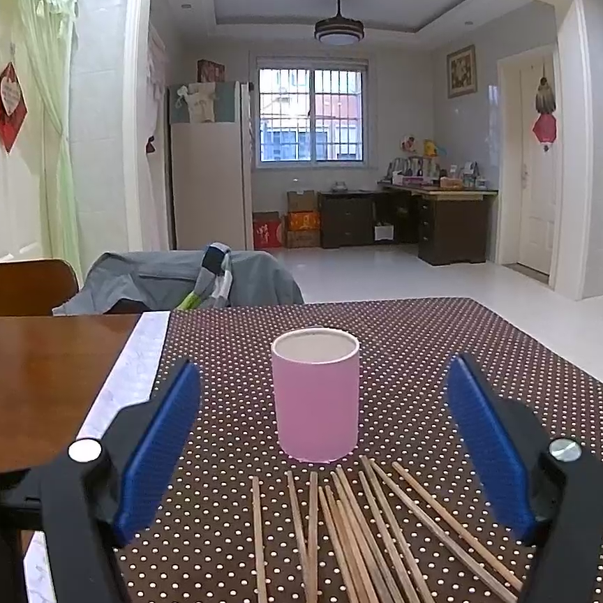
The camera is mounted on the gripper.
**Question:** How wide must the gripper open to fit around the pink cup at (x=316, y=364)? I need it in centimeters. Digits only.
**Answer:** 7.4

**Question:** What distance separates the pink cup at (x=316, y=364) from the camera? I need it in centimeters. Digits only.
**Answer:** 34.5

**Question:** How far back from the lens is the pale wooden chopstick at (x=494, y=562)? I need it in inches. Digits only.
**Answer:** 8.8

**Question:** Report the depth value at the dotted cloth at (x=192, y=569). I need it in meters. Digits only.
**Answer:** 0.229

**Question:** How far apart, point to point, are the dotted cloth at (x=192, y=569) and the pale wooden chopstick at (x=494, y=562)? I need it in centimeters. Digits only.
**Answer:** 20.9

